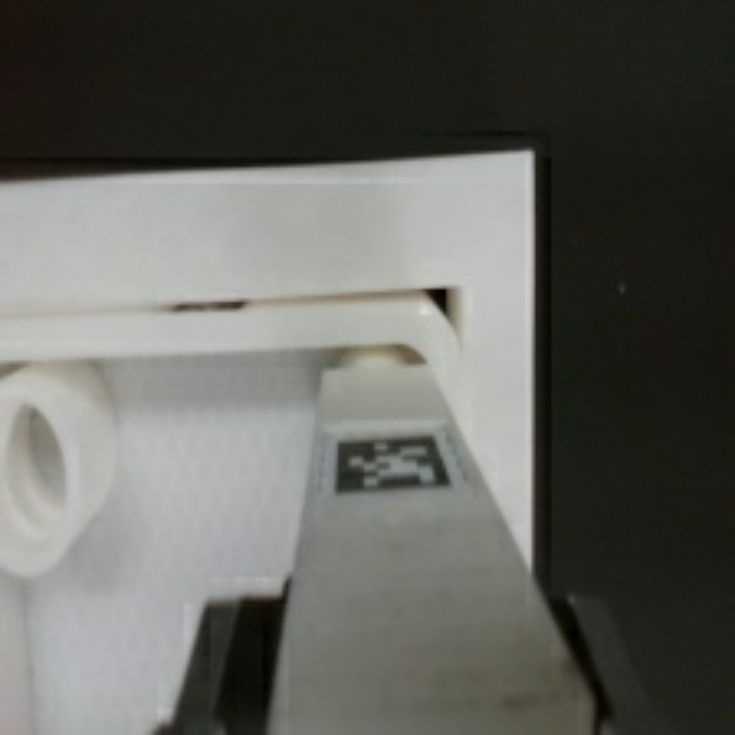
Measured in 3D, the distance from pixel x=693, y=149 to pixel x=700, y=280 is 2.5cm.
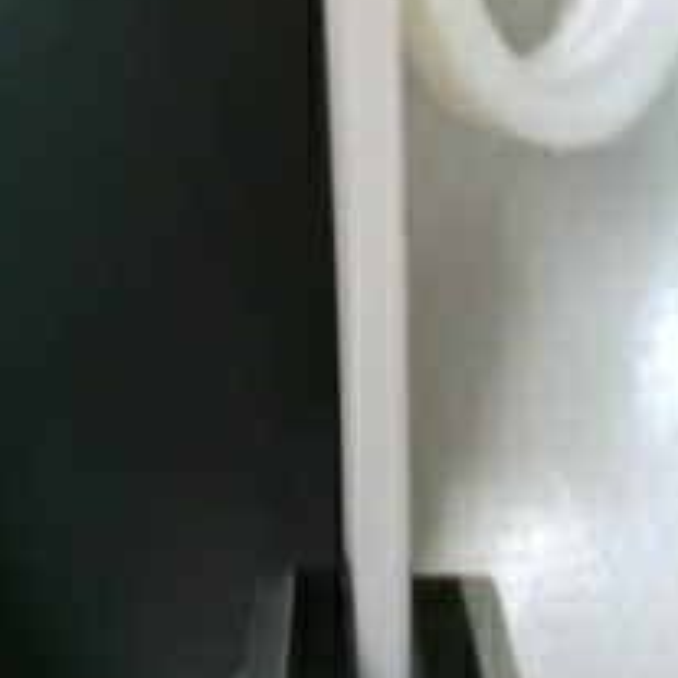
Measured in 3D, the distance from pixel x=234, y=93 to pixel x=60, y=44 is 3.2cm.
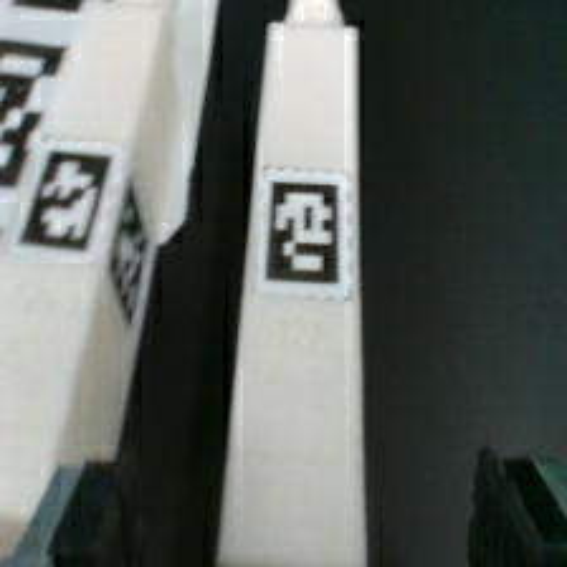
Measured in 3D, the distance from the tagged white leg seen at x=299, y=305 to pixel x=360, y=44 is 11.1cm.
